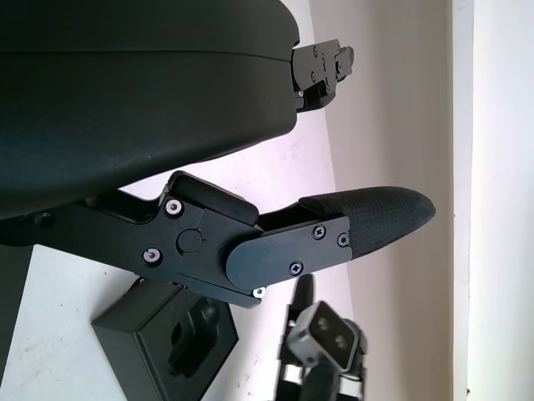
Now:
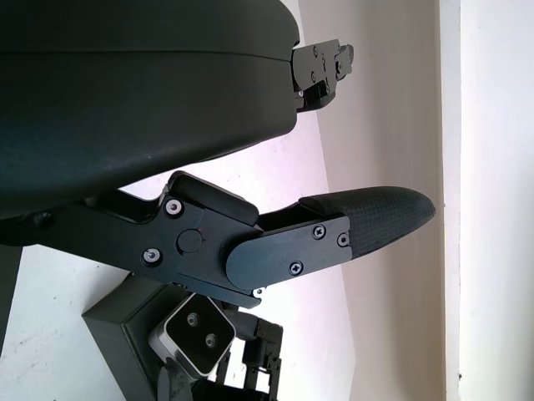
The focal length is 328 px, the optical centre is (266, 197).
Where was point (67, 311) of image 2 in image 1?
[73, 318]
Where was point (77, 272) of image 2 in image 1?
[84, 279]
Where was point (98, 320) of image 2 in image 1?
[108, 328]
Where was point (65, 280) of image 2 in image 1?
[73, 286]
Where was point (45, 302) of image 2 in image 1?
[52, 309]
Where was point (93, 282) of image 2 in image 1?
[101, 289]
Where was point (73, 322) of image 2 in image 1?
[80, 329]
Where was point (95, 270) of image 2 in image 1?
[102, 277]
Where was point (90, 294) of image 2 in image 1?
[97, 301]
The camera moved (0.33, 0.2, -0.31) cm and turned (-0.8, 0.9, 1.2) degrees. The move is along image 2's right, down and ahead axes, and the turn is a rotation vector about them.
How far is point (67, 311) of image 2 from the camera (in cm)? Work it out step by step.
In image 1: (73, 318)
Lens distortion: small
Corrected for the turn = (73, 318) rotated by (0.8, -0.9, -1.2) degrees = (70, 318)
Disparity in y = 318 - 311 = 7 px, too small to triangulate
Depth by eye ≈ 14.5 cm
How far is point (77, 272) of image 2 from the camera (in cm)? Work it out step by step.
In image 1: (84, 279)
Lens distortion: small
Corrected for the turn = (84, 279) rotated by (0.8, -0.9, -1.2) degrees = (80, 279)
Disparity in y = 279 - 272 = 7 px, too small to triangulate
Depth by eye ≈ 14.8 cm
